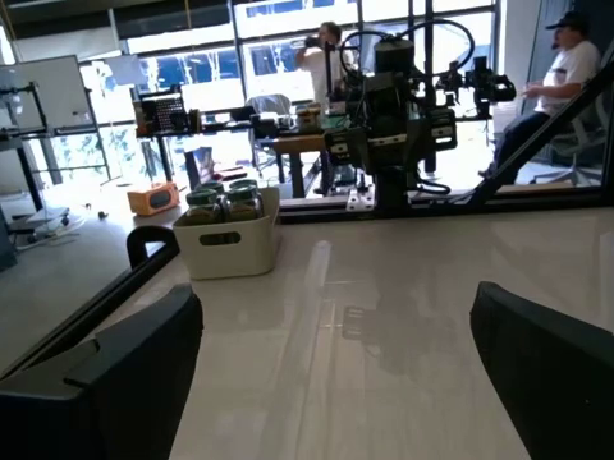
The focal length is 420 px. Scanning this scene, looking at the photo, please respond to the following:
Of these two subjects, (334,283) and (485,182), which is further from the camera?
(485,182)

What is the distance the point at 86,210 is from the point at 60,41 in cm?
163.4

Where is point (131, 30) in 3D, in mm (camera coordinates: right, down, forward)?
(-1649, -1875, 3833)

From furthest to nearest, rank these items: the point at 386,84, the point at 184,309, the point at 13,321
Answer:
the point at 13,321 → the point at 386,84 → the point at 184,309

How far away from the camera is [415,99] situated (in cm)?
57.4

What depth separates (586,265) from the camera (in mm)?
546

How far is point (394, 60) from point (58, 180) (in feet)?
13.904

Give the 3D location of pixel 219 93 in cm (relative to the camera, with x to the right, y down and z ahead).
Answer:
(-83.5, -129.4, 392.6)

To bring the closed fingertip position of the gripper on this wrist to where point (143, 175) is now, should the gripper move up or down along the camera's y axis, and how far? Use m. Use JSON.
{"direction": "up", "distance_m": 0.534}

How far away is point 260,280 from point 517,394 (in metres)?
0.524

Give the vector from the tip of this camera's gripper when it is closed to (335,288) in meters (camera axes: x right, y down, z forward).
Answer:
(0.030, 0.057, 0.442)

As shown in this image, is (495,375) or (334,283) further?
(334,283)

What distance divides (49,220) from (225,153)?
5.679ft

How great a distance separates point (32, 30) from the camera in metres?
3.880

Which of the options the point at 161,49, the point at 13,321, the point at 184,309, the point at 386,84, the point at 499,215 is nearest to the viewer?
the point at 184,309

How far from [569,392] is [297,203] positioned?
0.815m

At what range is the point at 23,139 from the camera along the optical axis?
337.7 centimetres

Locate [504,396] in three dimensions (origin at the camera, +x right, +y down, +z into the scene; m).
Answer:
(0.044, 0.037, 0.091)

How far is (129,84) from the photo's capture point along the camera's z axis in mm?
3581

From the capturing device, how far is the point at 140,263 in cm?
70.5

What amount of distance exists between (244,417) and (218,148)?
3100mm

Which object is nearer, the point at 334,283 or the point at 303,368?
the point at 303,368

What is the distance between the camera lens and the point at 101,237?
10.601 feet

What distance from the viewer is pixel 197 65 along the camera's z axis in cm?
386.2

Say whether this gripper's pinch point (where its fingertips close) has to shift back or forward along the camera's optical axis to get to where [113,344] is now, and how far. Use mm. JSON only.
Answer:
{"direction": "back", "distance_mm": 39}

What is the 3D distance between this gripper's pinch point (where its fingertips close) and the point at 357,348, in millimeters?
338

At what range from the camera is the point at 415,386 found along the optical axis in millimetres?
368
